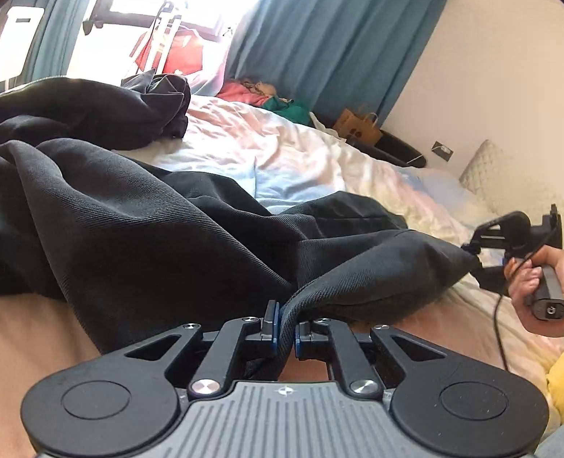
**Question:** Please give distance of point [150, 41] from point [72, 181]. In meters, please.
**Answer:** approx 1.309 metres

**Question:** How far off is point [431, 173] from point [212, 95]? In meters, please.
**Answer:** approx 1.153 metres

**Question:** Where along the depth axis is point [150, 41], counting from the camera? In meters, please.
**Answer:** Close to 0.984 metres.

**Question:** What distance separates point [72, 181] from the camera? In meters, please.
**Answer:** Close to 0.156 metres.

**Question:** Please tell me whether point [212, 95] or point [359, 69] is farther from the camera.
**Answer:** Point [359, 69] is the more distant one.

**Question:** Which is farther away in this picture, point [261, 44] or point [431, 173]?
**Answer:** Point [261, 44] is farther.

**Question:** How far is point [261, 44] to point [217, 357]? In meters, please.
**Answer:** Roughly 1.778 metres.

